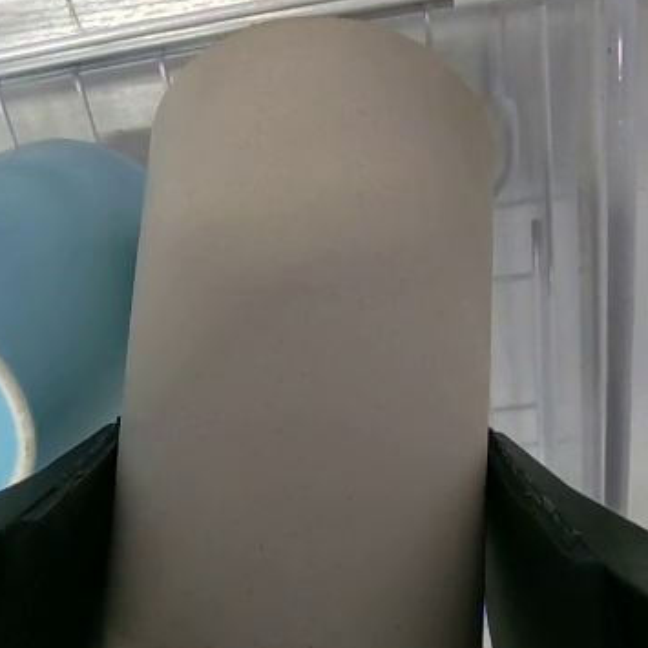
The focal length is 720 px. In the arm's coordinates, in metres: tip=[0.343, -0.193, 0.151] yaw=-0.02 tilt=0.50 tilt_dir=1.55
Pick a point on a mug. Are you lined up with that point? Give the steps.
Mug: pixel (294, 610)
Spot straight below the gripper: (310, 443)
Error right in the image ≈ 0.000 m
Error up in the image ≈ 0.000 m
Image right, in the arm's axes = (cos(yaw), sin(yaw)) = (cos(-0.02), sin(-0.02)) = (1.000, -0.020)
Image up, in the arm's axes = (-sin(yaw), cos(yaw)) = (0.020, 1.000)
Move = error right · image right + error up · image up = 0.000 · (1.000, -0.020) + 0.000 · (0.020, 1.000) = (0.000, 0.000) m
Goal = tip + move = (0.343, -0.193) + (0.000, 0.000) = (0.343, -0.193) m
Length of the move = √(0.000² + 0.000²) = 0.000 m
Lined up (within 0.02 m)? 0.000 < 0.02, so yes
